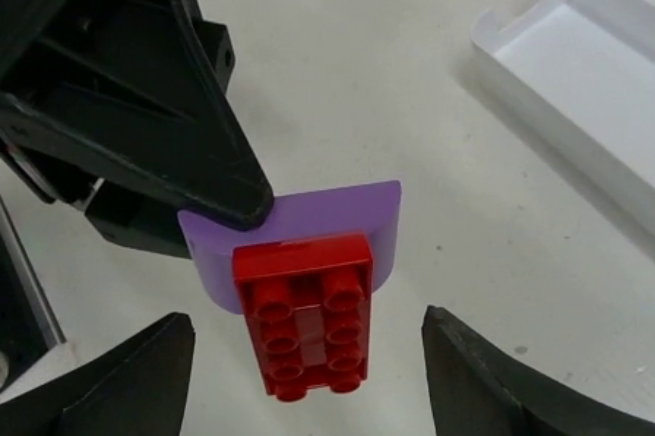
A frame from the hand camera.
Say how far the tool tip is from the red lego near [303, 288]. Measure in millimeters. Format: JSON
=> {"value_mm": 11}
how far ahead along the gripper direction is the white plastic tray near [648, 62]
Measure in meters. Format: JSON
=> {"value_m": 0.204}
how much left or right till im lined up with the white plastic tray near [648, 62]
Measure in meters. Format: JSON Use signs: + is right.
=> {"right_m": 0.186}
